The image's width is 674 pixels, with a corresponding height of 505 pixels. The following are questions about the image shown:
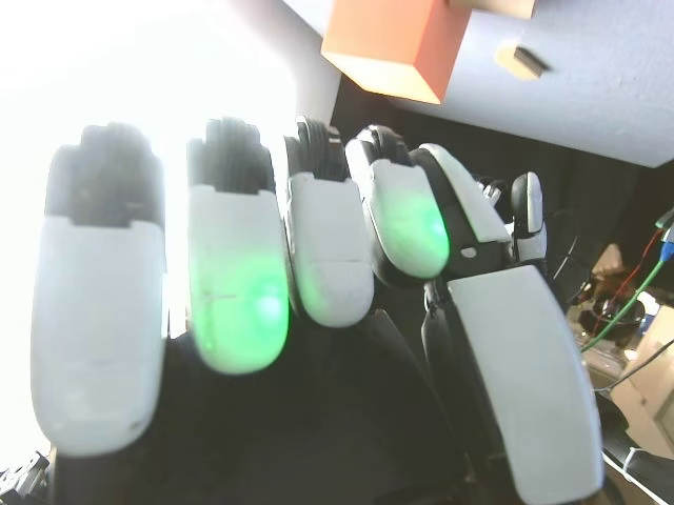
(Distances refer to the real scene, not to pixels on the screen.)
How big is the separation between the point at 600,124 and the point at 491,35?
259 millimetres

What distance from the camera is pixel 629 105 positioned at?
398 mm

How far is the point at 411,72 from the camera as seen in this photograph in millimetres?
292

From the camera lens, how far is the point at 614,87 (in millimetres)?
369

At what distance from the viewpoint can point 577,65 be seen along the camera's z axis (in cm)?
35.3

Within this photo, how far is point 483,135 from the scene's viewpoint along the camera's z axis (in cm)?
67.8

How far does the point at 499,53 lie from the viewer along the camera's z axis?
1.235 ft

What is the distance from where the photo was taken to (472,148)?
69.3 cm

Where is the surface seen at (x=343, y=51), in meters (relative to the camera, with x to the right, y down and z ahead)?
(0.005, -0.200, 0.298)

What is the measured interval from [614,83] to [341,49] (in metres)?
0.32

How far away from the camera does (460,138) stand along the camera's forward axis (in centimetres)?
69.6

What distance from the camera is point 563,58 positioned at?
1.141 ft

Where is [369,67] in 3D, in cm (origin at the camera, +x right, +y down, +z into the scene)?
(2.9, -19.3, 31.3)

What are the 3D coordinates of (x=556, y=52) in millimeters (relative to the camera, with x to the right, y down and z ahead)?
(233, -235, 341)
